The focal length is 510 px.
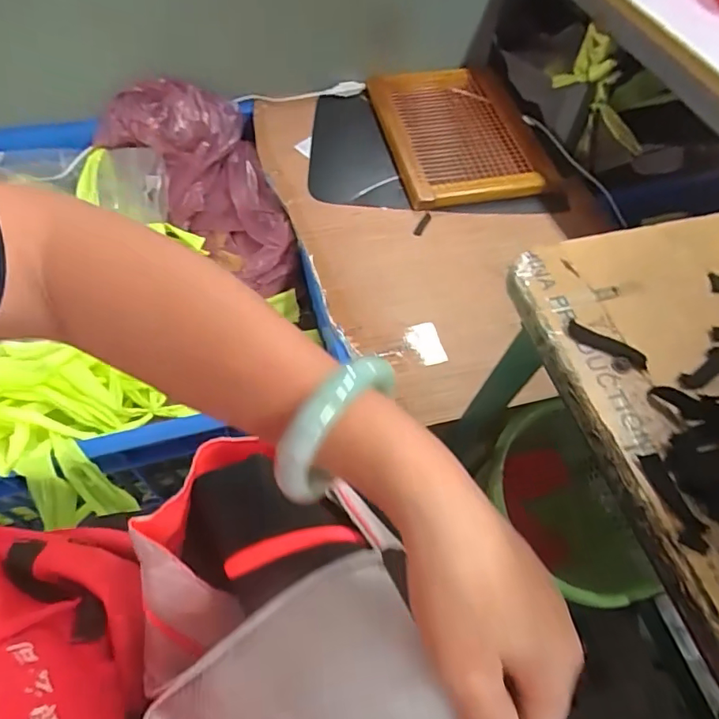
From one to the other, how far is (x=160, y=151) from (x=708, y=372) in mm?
827

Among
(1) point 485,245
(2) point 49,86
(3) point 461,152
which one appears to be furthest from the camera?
(2) point 49,86

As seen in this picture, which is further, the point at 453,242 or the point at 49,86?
the point at 49,86

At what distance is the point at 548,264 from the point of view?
1.250 ft

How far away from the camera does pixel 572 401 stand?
331mm

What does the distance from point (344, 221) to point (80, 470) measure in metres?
0.465

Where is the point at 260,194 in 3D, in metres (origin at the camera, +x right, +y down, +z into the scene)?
(-0.155, -0.257, 0.798)

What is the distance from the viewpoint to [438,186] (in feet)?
2.548

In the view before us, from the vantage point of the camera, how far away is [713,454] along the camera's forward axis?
0.984ft

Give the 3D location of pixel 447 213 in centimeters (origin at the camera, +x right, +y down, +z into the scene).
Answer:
(13.2, -21.8, 76.5)

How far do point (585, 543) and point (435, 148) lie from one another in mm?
696

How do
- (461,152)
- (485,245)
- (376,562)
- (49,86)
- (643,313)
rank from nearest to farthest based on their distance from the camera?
(376,562)
(643,313)
(485,245)
(461,152)
(49,86)

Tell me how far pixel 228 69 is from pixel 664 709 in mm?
1375

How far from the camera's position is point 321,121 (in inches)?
34.93

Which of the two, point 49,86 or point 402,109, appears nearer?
point 402,109

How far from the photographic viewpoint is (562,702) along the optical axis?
21.0cm

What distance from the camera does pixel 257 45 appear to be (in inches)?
37.84

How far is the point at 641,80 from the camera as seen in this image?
1087 mm

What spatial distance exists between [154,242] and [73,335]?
6.5 cm

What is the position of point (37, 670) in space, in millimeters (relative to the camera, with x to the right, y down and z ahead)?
(-193, 186, 306)

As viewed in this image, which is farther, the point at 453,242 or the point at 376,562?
the point at 453,242

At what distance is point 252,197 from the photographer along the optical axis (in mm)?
802

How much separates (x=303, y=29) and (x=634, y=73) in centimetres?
71.0
